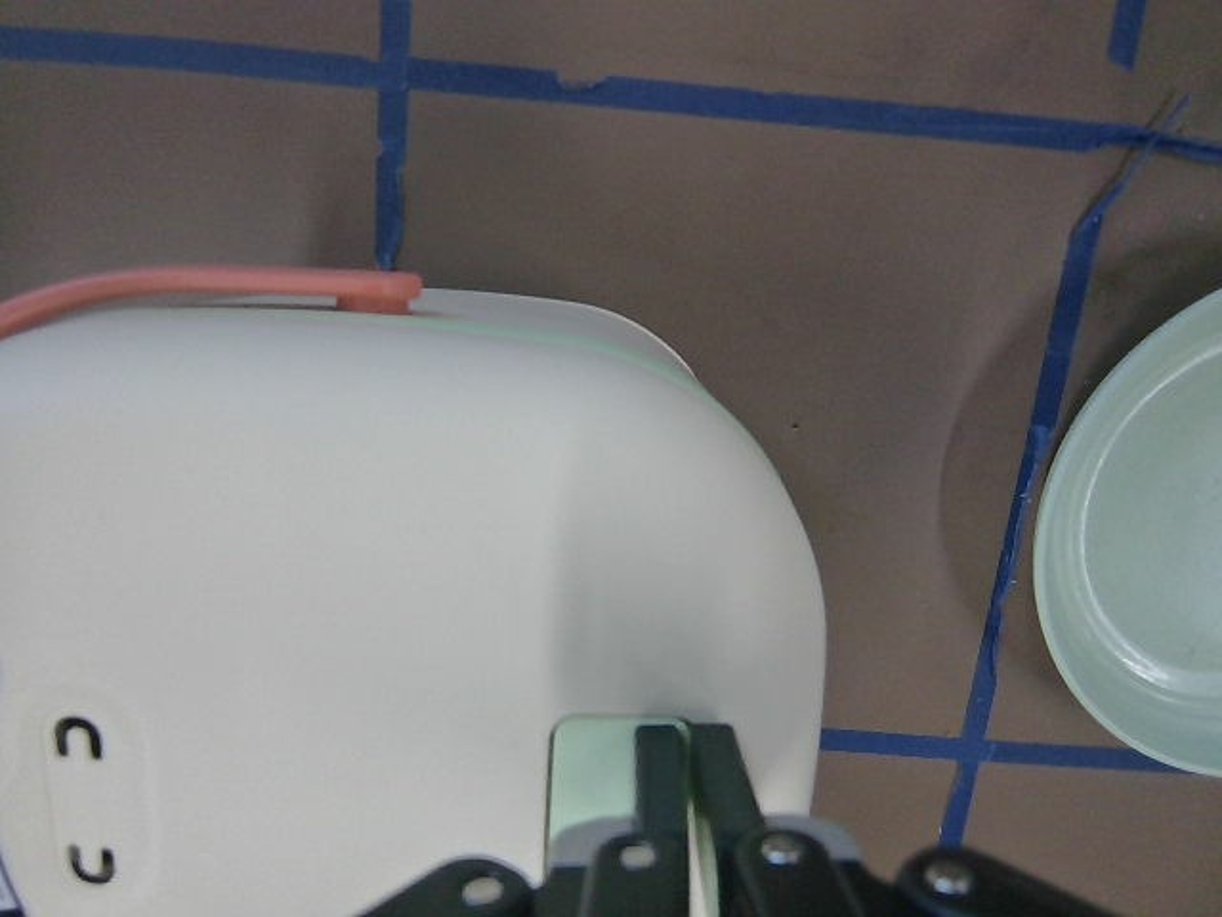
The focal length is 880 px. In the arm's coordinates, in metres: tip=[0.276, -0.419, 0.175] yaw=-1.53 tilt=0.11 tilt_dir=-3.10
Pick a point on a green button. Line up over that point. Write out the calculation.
Green button: at (594, 772)
Going straight down, the gripper lands at: (647, 518)
Gap right in the picture ~ -0.016 m
Gap up in the picture ~ 0.004 m
Picture right, in the arm's axes = (cos(yaw), sin(yaw)) = (cos(-1.53), sin(-1.53)) = (0.041, -0.999)
Picture up, in the arm's axes = (-sin(yaw), cos(yaw)) = (0.999, 0.041)
Move = gap right * picture right + gap up * picture up = -0.016 * (0.041, -0.999) + 0.004 * (0.999, 0.041) = (0.003, 0.016) m
Target = tip + move = (0.276, -0.419) + (0.003, 0.016) = (0.279, -0.403) m
Length of the move = sqrt(0.003**2 + 0.016**2) = 0.016 m
Already lined up (within 0.02 m)? 0.016 < 0.02, so yes
